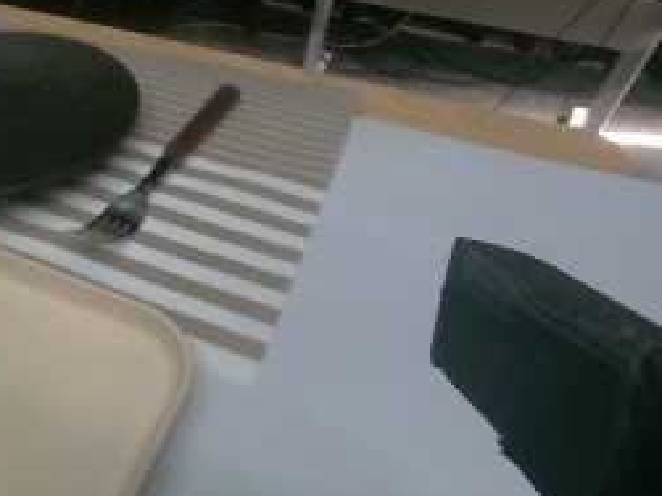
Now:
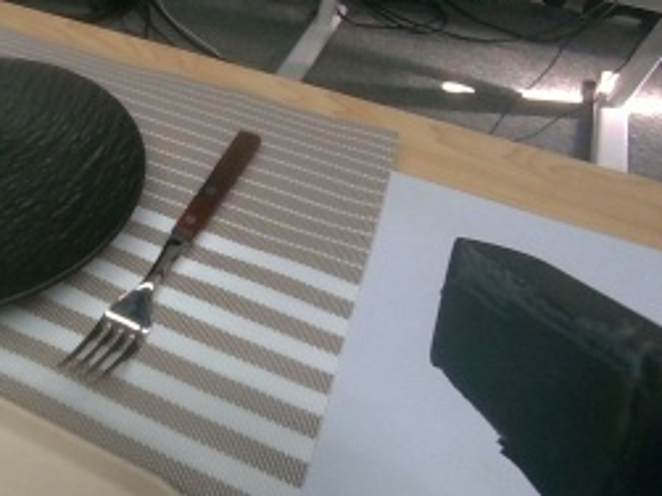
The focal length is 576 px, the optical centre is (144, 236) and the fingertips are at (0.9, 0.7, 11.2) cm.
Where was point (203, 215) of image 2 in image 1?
[189, 143]
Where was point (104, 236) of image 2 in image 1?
[101, 149]
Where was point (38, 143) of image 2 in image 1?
[48, 93]
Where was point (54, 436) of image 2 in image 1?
[61, 282]
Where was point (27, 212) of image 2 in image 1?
[38, 139]
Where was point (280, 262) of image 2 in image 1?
[257, 176]
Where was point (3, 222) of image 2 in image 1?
[18, 146]
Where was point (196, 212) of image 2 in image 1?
[182, 140]
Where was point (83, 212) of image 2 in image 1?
[85, 136]
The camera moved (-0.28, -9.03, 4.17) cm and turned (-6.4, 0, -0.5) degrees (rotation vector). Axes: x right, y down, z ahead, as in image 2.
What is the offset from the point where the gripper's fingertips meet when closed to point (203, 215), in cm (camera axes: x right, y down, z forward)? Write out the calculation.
Match in image 1: (189, 143)
Lens distortion: small
With the camera's turn undone = (189, 143) rotated by (6.4, 0, 0.5) degrees = (191, 76)
Parallax in y = 76 − 215 = -139 px
Pixels from centre = 76 − 236 = -160 px
Depth = (focal length × move down − pixels from centre × move ahead) / parallax = (576 × (-9.03) − (-160) × 4.17) / (-139) = (-5201.28 − (-667.2)) / (-139) = -4534.08 / (-139) = 32.6 cm
Right of the camera = (x − centre x) × depth / focal length = (203 − 144) × 32.6 / 576 = 3.3 cm
Down from the camera = (y − centre y) × depth / focal length = (215 − 236) × 32.6 / 576 = -1.2 cm
Offset = (right, down, depth) − fingertips = (3.3, -1.2, 32.6) − (0.9, 0.7, 11.2) = (2.4, -1.9, 21.4) cm
Between the fingers? no
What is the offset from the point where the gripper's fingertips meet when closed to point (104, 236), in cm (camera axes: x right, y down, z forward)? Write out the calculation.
Match in image 1: (101, 149)
Lens distortion: small
With the camera's turn undone = (101, 149) rotated by (6.4, 0, 0.5) degrees = (101, 81)
Parallax in y = 81 − 236 = -155 px
Pixels from centre = 81 − 236 = -155 px
Depth = (focal length × move down − pixels from centre × move ahead) / parallax = (576 × (-9.03) − (-155) × 4.17) / (-155) = (-5201.28 − (-646.35)) / (-155) = -4554.93 / (-155) = 29.4 cm
Right of the camera = (x − centre x) × depth / focal length = (104 − 144) × 29.4 / 576 = -2.0 cm
Down from the camera = (y − centre y) × depth / focal length = (236 − 236) × 29.4 / 576 = 0.0 cm
Offset = (right, down, depth) − fingertips = (-2.0, 0.0, 29.4) − (0.9, 0.7, 11.2) = (-2.9, -0.7, 18.2) cm
Between the fingers? no
